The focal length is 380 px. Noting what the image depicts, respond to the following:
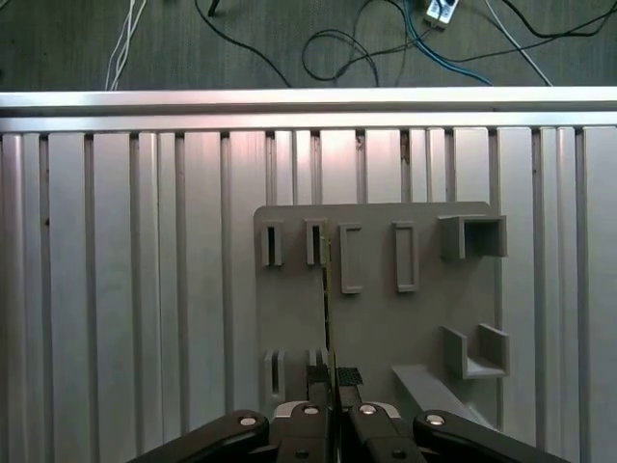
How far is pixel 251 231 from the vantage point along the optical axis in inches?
13.08

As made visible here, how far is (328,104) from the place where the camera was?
1.096 ft

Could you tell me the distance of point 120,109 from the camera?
0.33m

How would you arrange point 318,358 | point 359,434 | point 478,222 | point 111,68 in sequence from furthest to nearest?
point 111,68 → point 318,358 → point 478,222 → point 359,434

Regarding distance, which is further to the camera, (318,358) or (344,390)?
(318,358)

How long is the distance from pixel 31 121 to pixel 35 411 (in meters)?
0.25

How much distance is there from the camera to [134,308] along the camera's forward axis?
33.2 centimetres

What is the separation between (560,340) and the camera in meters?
0.34

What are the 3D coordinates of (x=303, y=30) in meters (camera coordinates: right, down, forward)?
(-0.011, -0.630, 1.156)

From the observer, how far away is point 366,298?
32.7cm

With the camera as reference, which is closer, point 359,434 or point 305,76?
point 359,434

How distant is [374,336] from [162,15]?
1.23 metres

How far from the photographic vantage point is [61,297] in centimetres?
32.9

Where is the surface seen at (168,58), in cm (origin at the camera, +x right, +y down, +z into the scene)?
(-42.1, -54.3, 115.1)

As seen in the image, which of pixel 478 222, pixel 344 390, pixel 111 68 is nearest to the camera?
pixel 344 390

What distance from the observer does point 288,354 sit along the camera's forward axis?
0.33 meters

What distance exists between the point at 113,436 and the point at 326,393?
290 millimetres

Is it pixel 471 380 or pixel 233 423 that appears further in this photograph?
pixel 471 380

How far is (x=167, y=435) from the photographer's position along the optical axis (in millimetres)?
331

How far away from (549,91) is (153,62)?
1.14 meters

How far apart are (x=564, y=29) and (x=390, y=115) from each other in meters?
1.23

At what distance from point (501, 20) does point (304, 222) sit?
4.034ft

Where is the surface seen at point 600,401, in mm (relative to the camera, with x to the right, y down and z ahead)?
(263, 147, 339)
